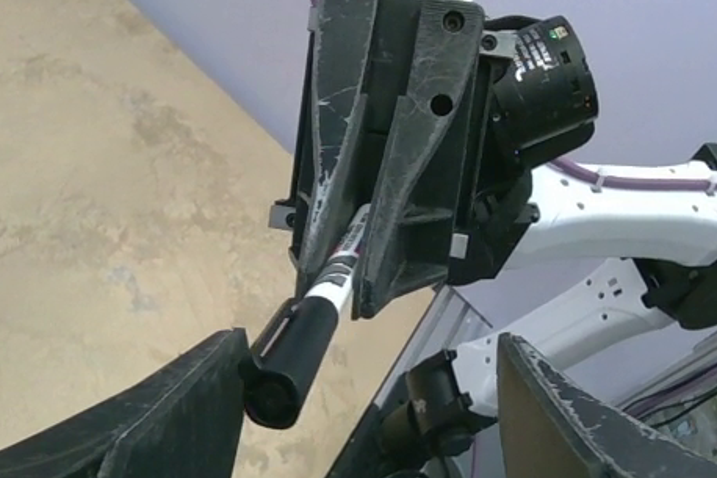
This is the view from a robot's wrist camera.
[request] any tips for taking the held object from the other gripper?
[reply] close the jaws gently around it and get a firm hold before the other gripper lets go, so it doesn't drop or lose its cap.
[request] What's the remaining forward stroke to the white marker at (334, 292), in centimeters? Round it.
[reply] 2cm
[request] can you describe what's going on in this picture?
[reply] a black robot gripper on a white arm is holding a white marker with a black cap over a mottled tan surface. two more dark jaws poke in from the bottom of the view, close to the capped end. there's a pale lilac wall behind, plus more white and black robot arm parts on the right.
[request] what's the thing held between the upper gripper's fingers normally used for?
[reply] writing or drawing
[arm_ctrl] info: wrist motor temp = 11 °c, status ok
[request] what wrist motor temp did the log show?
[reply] the log shows the wrist motor at 11 °c.
